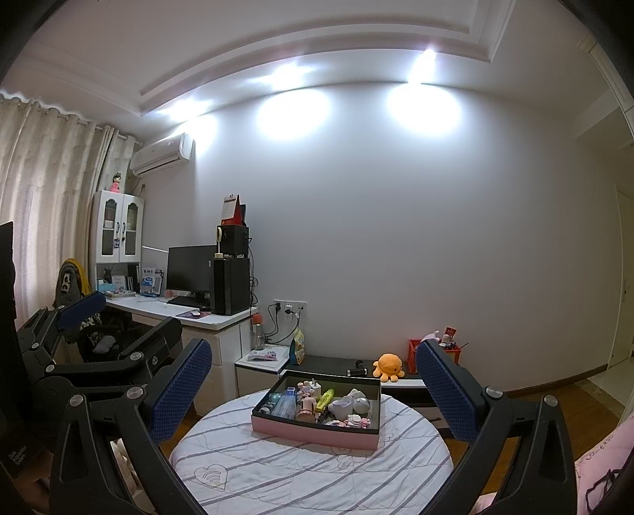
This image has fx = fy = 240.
Give me the range from the camera to the round striped table near (277, 471). Report lengths in centimetres. No need to be exact. Leave out the unit.
33
Tell me the distance between the camera and the pink box near (317, 427). Report lengths in centimetres. No need to be exact. Leave out the unit.
42
Estimate the distance from the camera to the surface at (289, 219). Report lengths in centimetres. No need to be exact. Leave out the unit.
168
Calculate the distance from the round striped table near (277, 471) to the pink box near (317, 427). Report lengths in centimetres. No need to be exact. Leave out the unit.
13
Distance from the surface at (205, 392) to the surface at (289, 219), in centimetres? No need to be exact. Leave out the unit.
129
What's the range from the camera to the surface at (491, 250), in centimetres? No need to be exact. Leave out the unit.
134
What's the depth to the surface at (315, 144), in centimetres? No need to be exact. Leave out the unit.
162
